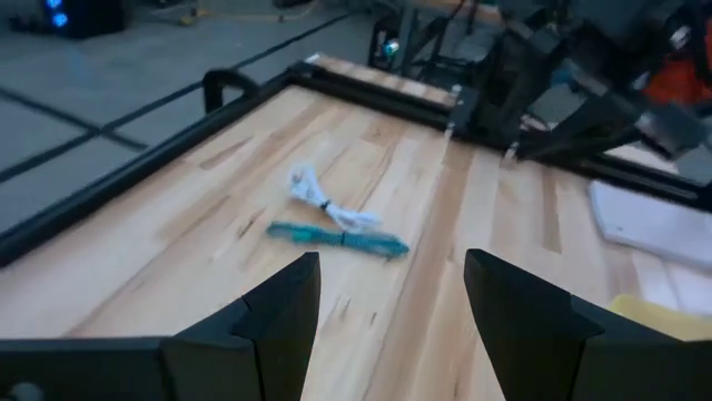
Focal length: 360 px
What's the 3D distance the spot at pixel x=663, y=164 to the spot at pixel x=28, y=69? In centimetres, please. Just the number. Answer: 317.8
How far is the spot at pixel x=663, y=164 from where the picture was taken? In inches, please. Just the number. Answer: 25.8
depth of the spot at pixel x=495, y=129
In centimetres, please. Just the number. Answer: 59.4
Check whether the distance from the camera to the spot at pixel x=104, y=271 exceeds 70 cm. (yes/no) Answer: No
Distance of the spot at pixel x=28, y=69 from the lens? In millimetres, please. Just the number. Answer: 2245
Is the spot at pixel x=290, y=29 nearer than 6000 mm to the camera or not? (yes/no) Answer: Yes
